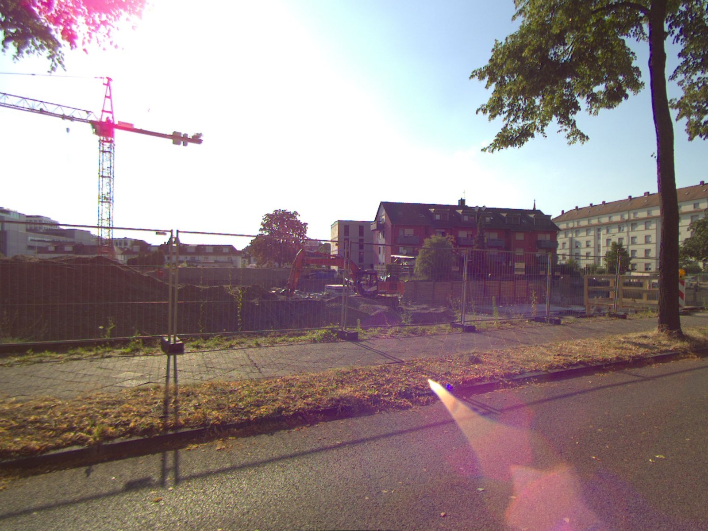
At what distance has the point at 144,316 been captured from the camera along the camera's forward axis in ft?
49.3

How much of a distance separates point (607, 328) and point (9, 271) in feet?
57.5

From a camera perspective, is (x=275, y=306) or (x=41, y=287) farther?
(x=275, y=306)

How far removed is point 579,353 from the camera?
7.58 meters

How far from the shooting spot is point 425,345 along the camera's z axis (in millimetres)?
8095

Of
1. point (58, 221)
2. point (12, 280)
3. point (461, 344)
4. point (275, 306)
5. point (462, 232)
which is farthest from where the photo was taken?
point (462, 232)

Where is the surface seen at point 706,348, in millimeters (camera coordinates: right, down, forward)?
(7311, 1662, 9028)

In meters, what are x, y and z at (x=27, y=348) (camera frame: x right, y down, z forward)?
(-5.01, 1.23, 6.67)

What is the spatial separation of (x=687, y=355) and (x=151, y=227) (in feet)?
32.7

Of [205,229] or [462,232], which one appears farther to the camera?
[462,232]

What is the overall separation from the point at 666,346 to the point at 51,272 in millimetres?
17303

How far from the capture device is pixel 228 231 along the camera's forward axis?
26.4 ft

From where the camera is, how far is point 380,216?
77.7m

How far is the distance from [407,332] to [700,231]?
69.5 metres

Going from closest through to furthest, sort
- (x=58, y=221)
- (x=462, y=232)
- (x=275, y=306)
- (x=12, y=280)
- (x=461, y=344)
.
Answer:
(x=58, y=221), (x=461, y=344), (x=12, y=280), (x=275, y=306), (x=462, y=232)

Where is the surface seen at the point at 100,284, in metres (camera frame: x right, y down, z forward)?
(-8.79, 0.64, 15.09)

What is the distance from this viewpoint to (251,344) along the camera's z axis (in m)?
7.95

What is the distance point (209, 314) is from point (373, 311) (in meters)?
9.62

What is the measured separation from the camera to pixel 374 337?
29.1 feet

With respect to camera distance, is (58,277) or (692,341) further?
(58,277)

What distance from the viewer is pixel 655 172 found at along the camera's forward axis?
9833mm

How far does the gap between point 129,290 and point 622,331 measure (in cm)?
1540

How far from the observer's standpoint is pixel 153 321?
15035 mm
